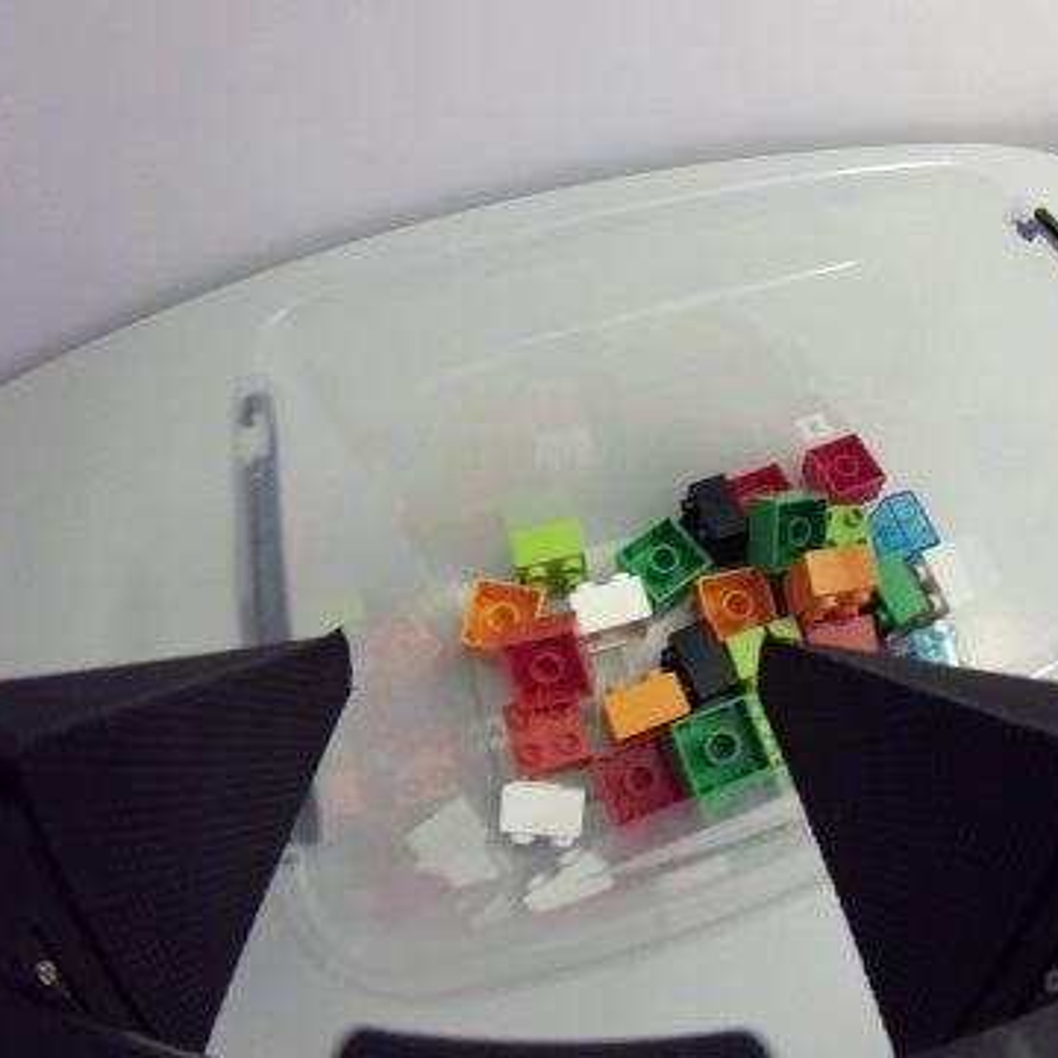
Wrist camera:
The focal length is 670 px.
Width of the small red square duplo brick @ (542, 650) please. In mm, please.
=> 34 mm
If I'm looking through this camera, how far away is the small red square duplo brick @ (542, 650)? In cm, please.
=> 26.2 cm
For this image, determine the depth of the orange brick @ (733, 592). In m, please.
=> 0.279 m
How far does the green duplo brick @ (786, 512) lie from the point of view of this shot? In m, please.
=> 0.283 m
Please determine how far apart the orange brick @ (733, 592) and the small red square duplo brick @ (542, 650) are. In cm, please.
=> 8.7 cm
